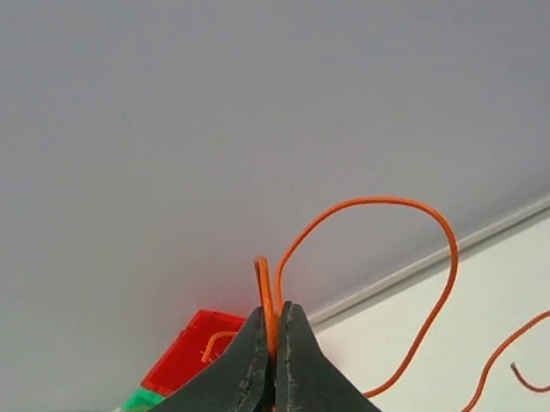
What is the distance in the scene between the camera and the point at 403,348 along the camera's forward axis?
1.908 feet

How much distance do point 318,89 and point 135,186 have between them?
0.220m

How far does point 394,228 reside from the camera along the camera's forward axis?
0.658m

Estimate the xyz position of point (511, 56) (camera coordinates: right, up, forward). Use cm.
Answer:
(24.2, 15.2, 57.0)

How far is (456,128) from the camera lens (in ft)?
1.981

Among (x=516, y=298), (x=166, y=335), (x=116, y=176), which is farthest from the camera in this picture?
(x=166, y=335)

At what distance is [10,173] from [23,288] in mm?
151

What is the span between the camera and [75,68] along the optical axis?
54.3 centimetres

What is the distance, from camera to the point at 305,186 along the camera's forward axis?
0.623 meters

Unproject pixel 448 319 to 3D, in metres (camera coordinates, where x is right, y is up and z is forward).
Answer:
(0.185, -0.122, 0.579)

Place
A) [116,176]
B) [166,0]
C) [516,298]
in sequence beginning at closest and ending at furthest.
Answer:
[166,0] < [516,298] < [116,176]

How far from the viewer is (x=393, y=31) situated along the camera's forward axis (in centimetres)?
55.0

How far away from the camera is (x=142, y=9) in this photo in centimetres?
52.3

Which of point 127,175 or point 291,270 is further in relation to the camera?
point 291,270

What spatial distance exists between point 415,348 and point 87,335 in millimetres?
406

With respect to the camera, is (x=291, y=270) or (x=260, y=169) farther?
(x=291, y=270)

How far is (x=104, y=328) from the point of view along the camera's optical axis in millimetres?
698

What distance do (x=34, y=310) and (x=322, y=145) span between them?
399 mm

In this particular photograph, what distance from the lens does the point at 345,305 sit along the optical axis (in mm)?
686

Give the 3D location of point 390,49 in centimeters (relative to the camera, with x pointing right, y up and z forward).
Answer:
(11.5, 15.4, 55.8)

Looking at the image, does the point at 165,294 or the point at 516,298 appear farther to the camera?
the point at 165,294

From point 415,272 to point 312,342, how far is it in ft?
1.911
